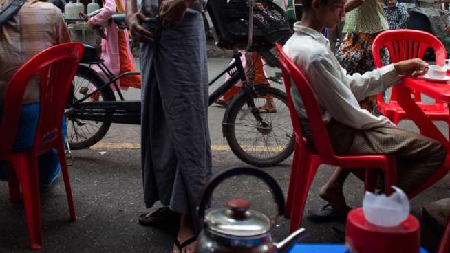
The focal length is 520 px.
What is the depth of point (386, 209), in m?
0.963
